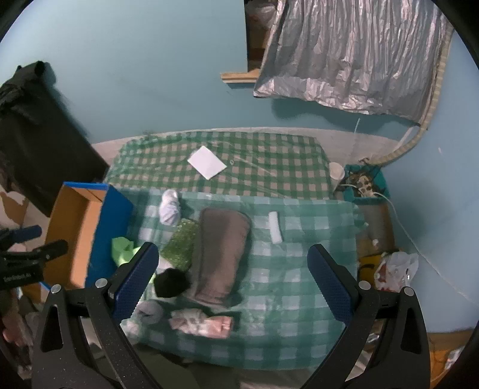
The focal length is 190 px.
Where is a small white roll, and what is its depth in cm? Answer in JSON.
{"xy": [275, 231], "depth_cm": 37.9}
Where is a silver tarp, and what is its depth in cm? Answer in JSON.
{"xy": [321, 57], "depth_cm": 48.0}
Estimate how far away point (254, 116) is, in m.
0.847
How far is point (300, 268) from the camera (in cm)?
34.4
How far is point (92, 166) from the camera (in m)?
1.054
